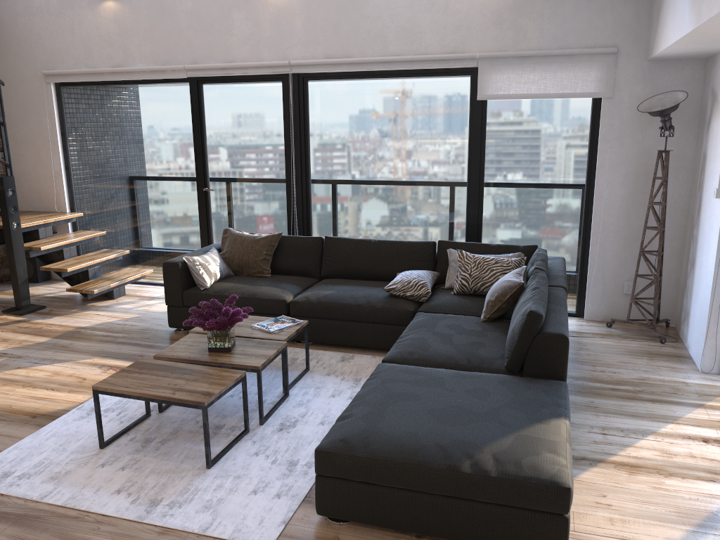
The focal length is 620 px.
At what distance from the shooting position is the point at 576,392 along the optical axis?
3826 millimetres

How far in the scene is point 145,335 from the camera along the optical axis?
4.96 meters

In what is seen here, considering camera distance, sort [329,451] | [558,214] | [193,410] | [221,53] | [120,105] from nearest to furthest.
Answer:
[329,451] < [193,410] < [558,214] < [221,53] < [120,105]

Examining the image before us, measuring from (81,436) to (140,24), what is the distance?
4075 mm

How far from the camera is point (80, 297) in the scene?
608cm

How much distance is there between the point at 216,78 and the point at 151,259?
1.98m

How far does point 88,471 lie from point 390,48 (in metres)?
3.91

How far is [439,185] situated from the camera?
213 inches

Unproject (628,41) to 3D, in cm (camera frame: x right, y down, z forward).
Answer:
(201, -178, 466)

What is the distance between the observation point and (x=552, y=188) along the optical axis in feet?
16.9

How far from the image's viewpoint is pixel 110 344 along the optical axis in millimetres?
4742

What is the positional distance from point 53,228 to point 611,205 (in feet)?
18.1

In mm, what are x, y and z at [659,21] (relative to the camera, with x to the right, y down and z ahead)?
(2008, -1732, 4183)

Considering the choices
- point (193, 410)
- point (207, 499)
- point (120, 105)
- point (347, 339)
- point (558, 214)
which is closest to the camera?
point (207, 499)

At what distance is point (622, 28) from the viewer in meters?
4.65

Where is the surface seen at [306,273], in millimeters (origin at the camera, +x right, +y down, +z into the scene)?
(-457, -55, 5292)

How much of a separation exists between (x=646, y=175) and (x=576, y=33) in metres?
1.22

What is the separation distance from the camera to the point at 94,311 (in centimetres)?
561

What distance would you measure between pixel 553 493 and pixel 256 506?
1255mm

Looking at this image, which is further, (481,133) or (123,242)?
(123,242)

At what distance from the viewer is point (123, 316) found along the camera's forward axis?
17.8 ft

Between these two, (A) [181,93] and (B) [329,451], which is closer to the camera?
(B) [329,451]

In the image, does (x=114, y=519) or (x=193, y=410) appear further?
(x=193, y=410)
